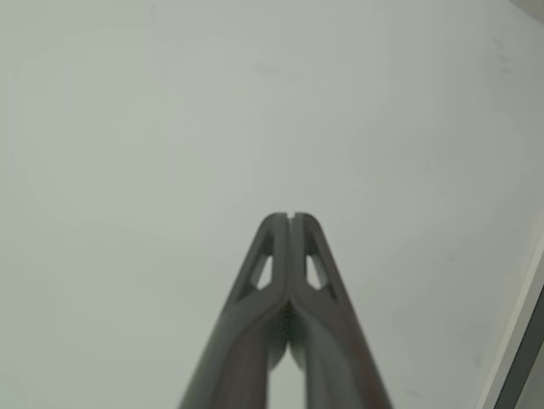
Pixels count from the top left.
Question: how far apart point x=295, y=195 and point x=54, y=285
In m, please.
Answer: The vector from point x=295, y=195 to point x=54, y=285 has a length of 0.333 metres.

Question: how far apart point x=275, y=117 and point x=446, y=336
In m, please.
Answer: The vector from point x=275, y=117 to point x=446, y=336 has a length of 0.437 metres.

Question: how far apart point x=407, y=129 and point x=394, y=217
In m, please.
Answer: The vector from point x=407, y=129 to point x=394, y=217 has a length of 0.125 metres.

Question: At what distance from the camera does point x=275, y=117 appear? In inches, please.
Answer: In camera coordinates, point x=275, y=117 has a depth of 21.8 inches.

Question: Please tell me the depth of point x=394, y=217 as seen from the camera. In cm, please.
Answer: The z-distance from the camera to point x=394, y=217 is 62.1 centimetres.

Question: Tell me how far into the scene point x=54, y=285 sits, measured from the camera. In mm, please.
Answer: The camera is separated from point x=54, y=285 by 633 millimetres.

